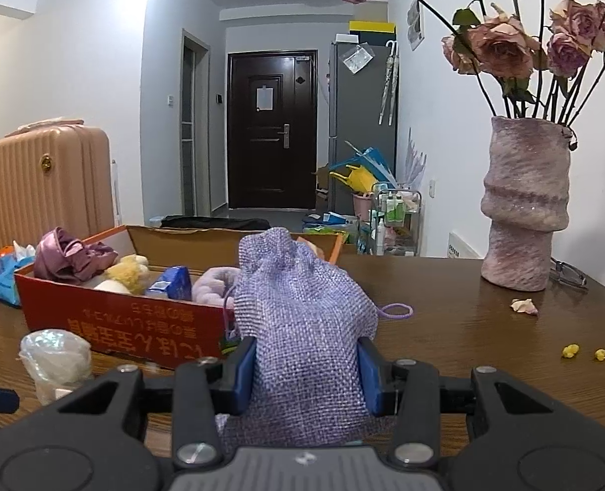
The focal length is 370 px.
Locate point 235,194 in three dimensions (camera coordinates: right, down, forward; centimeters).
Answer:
(-89.4, -69.3, 491.1)

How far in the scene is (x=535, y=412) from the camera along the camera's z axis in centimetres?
6.5

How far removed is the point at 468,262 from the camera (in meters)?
0.586

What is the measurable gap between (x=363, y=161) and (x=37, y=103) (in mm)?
2922

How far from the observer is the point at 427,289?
0.474 metres

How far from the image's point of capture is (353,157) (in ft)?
9.051

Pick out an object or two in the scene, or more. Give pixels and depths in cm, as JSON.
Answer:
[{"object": "suitcase", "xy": [41, 183], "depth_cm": 49.0}, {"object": "lilac woven drawstring pouch", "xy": [302, 312], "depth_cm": 14.0}, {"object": "wooden table", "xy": [480, 337], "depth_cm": 34.7}]

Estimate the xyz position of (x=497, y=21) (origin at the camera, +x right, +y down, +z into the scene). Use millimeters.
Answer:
(191, -225, 279)

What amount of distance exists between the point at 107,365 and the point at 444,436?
284 mm

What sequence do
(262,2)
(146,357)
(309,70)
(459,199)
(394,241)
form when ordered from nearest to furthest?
(146,357) → (459,199) → (394,241) → (262,2) → (309,70)

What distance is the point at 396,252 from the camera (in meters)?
2.093

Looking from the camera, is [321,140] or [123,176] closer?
[123,176]

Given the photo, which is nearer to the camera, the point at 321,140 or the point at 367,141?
the point at 367,141

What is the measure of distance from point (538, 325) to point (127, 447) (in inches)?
17.27

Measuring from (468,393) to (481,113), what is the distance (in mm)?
1248

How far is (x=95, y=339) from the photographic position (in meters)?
0.302

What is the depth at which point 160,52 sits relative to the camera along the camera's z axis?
272.0 centimetres

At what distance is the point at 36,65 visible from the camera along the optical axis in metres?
2.454
